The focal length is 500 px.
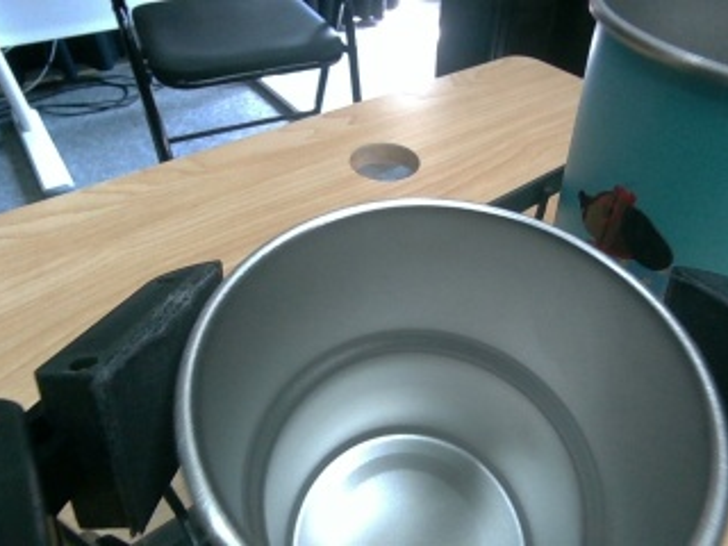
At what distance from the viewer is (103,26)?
4.831 ft

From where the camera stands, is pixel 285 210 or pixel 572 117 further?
pixel 572 117

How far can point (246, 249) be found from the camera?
284mm

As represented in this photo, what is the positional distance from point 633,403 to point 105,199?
323 millimetres

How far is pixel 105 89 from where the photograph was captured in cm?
173.0

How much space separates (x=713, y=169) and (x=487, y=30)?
1424 millimetres

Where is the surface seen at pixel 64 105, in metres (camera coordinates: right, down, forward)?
(-0.961, -0.539, 1.647)

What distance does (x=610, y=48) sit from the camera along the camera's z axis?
10.3 centimetres

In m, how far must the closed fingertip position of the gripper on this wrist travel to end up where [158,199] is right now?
0.257

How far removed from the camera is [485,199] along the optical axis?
0.321m

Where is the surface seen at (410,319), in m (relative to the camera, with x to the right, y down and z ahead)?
(0.009, 0.009, 0.095)

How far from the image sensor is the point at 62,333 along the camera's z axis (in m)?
0.241

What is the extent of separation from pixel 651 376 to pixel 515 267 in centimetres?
2.8

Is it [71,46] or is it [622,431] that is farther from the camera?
[71,46]

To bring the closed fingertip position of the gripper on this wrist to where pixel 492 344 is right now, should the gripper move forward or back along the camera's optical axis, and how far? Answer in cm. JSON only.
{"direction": "back", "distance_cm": 1.9}

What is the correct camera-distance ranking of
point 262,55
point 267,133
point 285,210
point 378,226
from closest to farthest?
point 378,226
point 285,210
point 267,133
point 262,55

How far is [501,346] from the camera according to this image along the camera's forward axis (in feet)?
0.306

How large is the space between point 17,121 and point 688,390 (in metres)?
1.844

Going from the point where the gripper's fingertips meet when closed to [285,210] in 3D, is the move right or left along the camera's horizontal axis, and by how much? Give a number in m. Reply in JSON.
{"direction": "left", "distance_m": 0.065}

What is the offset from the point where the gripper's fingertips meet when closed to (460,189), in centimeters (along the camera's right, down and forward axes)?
(4.8, -6.3, 21.6)

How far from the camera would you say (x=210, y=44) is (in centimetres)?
92.9

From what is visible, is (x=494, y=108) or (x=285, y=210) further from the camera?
(x=494, y=108)

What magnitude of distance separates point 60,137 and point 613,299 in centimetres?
177.9

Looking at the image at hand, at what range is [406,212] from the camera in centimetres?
8.5

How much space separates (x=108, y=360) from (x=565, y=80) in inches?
19.32

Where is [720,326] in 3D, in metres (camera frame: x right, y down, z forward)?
(0.057, 0.009, 0.075)

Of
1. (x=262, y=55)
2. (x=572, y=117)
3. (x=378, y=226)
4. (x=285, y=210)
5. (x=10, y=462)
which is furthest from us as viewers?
(x=262, y=55)
